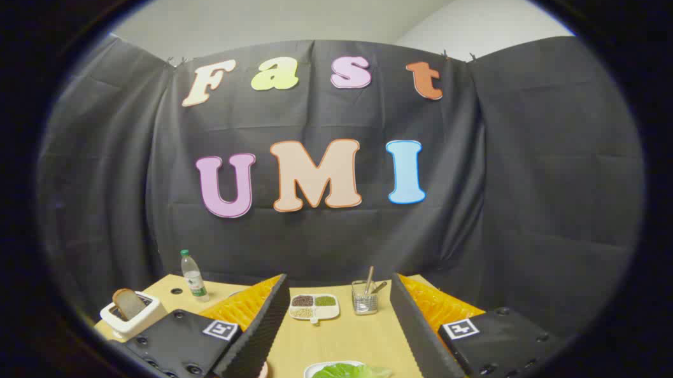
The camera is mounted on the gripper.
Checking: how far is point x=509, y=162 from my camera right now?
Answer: Point x=509, y=162 sits about 71.5 cm away.
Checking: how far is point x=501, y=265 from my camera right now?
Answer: Point x=501, y=265 sits about 69.9 cm away.
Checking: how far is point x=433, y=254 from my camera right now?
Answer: Point x=433, y=254 sits about 86.1 cm away.
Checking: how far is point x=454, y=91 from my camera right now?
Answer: Point x=454, y=91 sits about 85.8 cm away.
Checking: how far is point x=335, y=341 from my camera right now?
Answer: Point x=335, y=341 sits about 41.6 cm away.
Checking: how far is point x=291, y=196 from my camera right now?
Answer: Point x=291, y=196 sits about 83.8 cm away.
